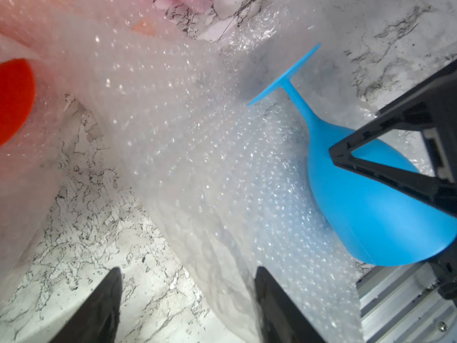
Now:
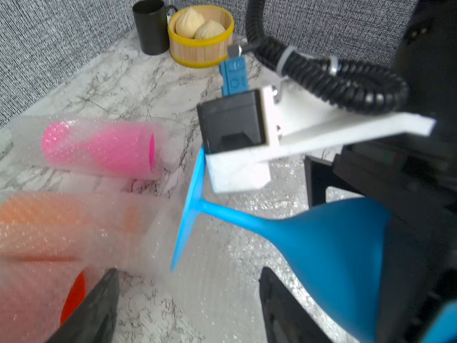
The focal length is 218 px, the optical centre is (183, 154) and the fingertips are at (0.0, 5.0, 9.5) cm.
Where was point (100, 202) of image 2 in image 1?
out of view
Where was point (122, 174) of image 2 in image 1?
out of view
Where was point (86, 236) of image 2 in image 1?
[52, 20]
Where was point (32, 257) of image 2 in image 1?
out of view
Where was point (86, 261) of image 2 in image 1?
[35, 53]
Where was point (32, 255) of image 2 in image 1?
out of view
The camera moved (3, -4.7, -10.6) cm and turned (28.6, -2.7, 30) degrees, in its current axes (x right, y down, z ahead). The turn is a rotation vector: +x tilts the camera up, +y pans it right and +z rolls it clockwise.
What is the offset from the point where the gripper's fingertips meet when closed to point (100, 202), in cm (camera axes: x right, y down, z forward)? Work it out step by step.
Same point in image 1: out of view, so can't triangulate
Depth by eye ≈ 28.2 cm
Right of the camera ≈ -10.8 cm
Down from the camera ≈ 5.9 cm
From the fingertips = (right, down, depth) - fingertips = (-10.8, 5.9, 28.2) - (0.0, 5.0, 9.5) = (-10.8, 0.9, 18.7) cm
Between the fingers? no
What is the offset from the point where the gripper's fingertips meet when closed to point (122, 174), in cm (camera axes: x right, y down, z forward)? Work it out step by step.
Same point in image 1: out of view, so can't triangulate
Depth by eye ≈ 34.6 cm
Right of the camera ≈ -9.8 cm
Down from the camera ≈ 3.0 cm
From the fingertips = (right, down, depth) - fingertips = (-9.8, 3.0, 34.6) - (0.0, 5.0, 9.5) = (-9.8, -2.0, 25.1) cm
Between the fingers? no
